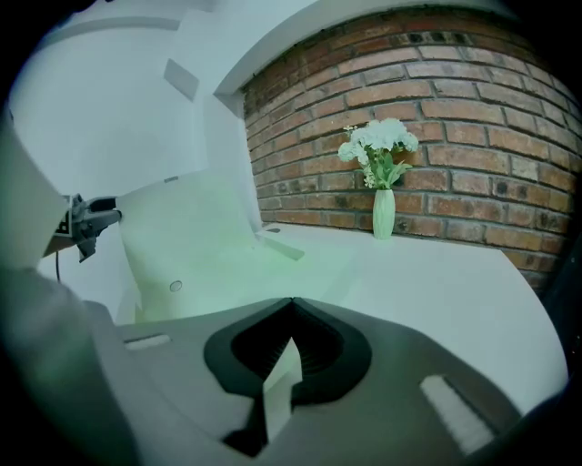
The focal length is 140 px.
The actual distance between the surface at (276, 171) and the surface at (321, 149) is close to 209 millimetres.
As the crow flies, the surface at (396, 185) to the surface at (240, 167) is 616 millimetres.
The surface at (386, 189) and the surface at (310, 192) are 248 millimetres apart.
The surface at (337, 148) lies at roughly 353 millimetres from the camera.
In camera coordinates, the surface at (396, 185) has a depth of 291 millimetres.
